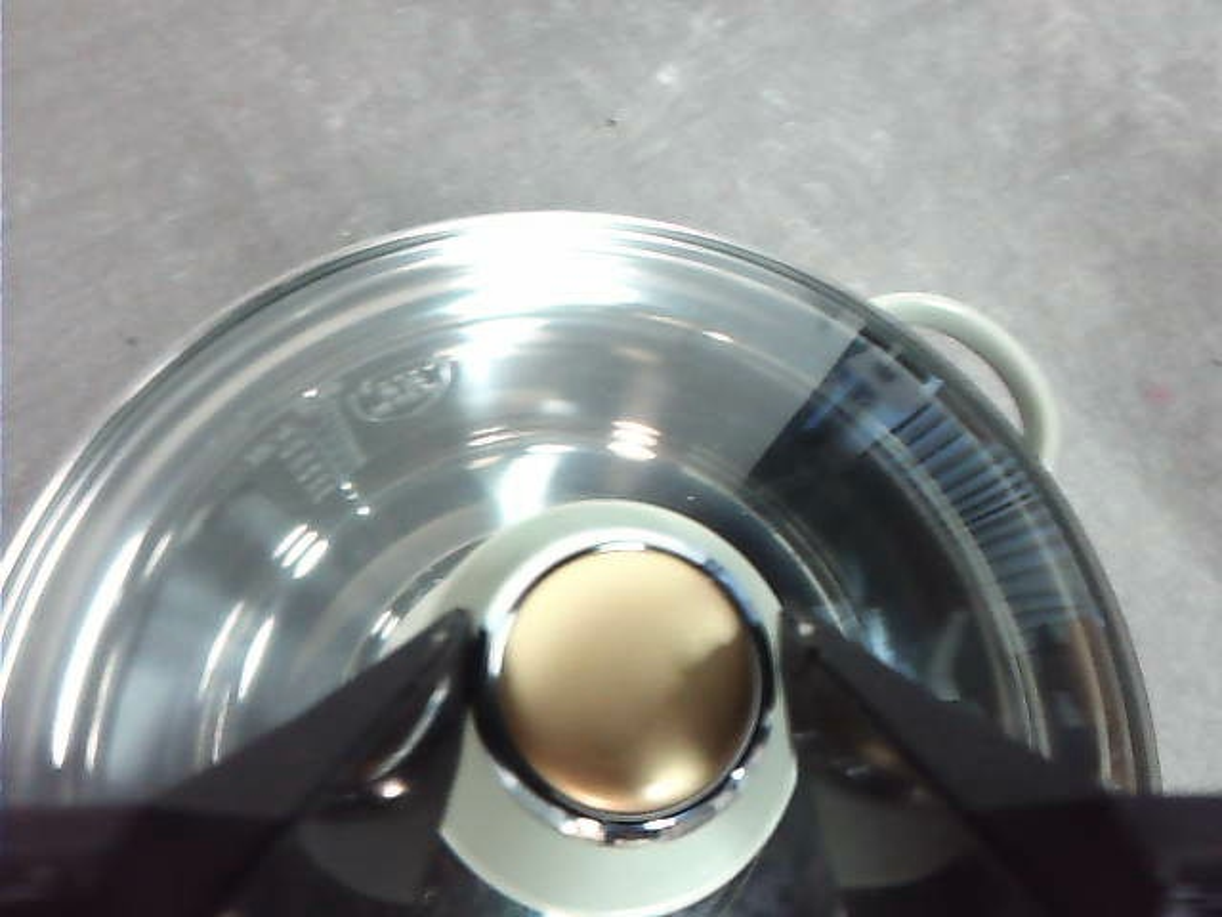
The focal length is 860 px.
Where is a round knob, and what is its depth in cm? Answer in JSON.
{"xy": [631, 667], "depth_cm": 12.0}
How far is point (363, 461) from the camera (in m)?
0.203
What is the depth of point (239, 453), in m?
0.189
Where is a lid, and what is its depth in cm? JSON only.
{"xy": [447, 383], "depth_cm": 20.4}
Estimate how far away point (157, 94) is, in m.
0.392
